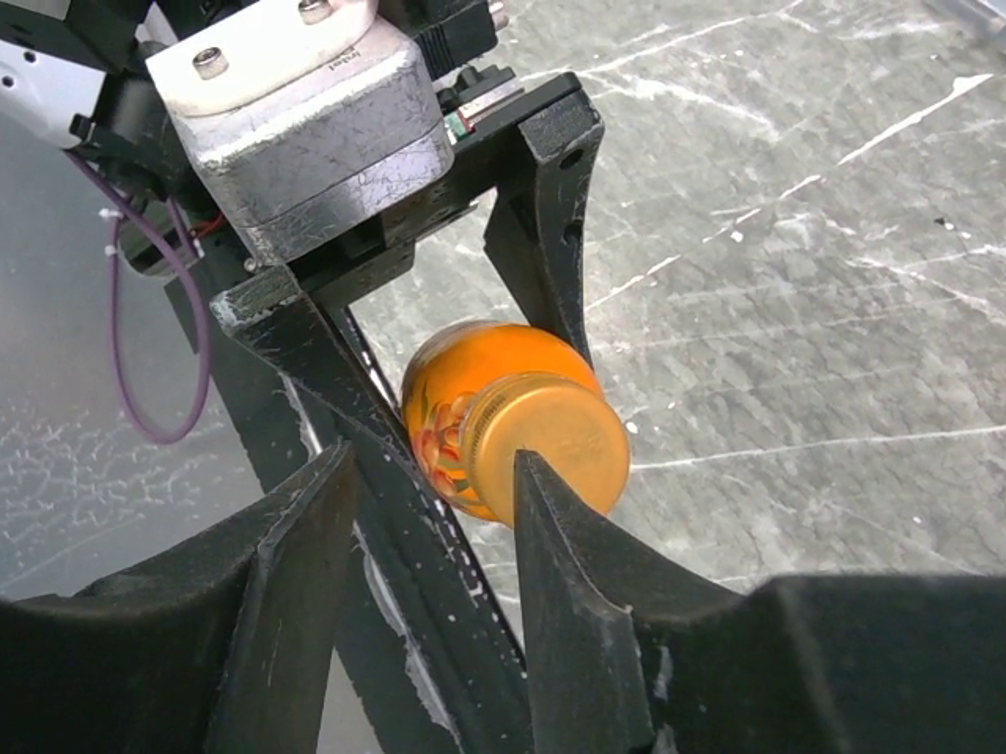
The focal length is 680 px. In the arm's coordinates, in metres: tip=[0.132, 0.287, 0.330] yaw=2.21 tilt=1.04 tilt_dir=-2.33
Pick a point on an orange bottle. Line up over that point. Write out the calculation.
Orange bottle: at (502, 391)
Going straight down, the gripper lands at: (456, 460)
Gap right in the image ≈ 0.010 m
Gap up in the image ≈ 0.017 m
Image right, in the arm's axes = (cos(yaw), sin(yaw)) = (cos(2.21), sin(2.21)) = (-0.597, 0.803)
Image up, in the arm's axes = (-sin(yaw), cos(yaw)) = (-0.803, -0.597)
Move = gap right × image right + gap up × image up = 0.010 × (-0.597, 0.803) + 0.017 × (-0.803, -0.597) = (-0.020, -0.002) m
New position = tip + move = (0.132, 0.287) + (-0.020, -0.002) = (0.112, 0.285) m
Length of the move = √((-0.020)² + (-0.002)²) = 0.02010 m
Lined up already (within 0.02 m)? 0.02010 ≥ 0.02, so no
